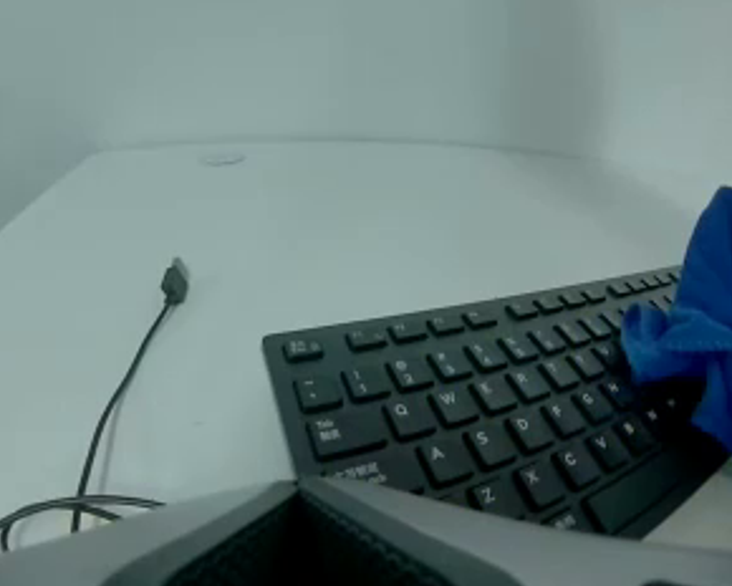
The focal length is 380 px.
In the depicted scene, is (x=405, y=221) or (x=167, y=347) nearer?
(x=167, y=347)

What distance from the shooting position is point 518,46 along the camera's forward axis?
513mm

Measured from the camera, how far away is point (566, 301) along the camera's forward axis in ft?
0.674

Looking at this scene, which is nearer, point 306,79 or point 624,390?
point 624,390

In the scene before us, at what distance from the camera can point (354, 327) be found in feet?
0.555

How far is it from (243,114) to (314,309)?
40.2cm

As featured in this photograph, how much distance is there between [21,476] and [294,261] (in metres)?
0.196

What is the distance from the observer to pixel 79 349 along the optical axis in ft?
0.537

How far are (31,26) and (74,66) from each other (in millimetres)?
88

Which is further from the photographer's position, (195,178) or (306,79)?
(306,79)

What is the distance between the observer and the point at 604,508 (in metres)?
0.114

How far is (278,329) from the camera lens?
0.197 metres

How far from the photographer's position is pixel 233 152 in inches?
18.04

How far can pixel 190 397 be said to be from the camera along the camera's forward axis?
0.504 feet

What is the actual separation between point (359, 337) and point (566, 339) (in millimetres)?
104

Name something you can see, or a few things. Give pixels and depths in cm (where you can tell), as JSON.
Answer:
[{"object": "keyboard", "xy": [485, 397], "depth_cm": 14.5}, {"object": "cloth", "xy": [728, 332]}]

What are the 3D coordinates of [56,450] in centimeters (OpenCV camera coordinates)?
(-12.4, 6.7, 11.8)

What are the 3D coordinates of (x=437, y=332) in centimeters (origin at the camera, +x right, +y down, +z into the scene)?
(3.2, 1.7, 17.2)
